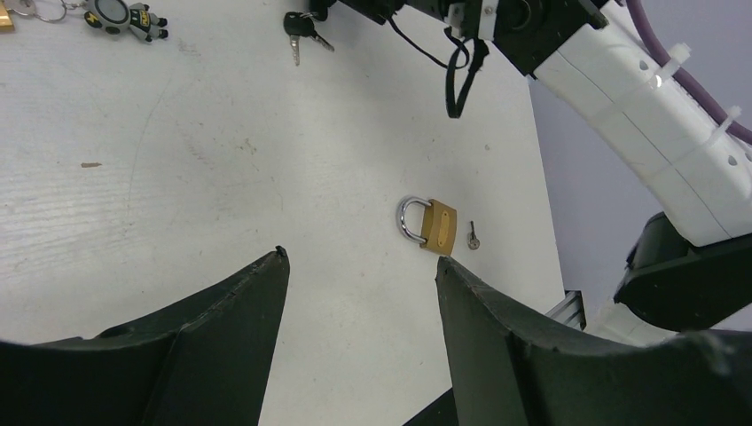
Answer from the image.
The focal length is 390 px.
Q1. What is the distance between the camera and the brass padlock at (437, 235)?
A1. About 0.505 m.

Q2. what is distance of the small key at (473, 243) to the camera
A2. Its depth is about 0.577 m.

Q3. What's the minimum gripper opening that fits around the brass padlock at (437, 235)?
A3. Somewhere near 0.062 m.

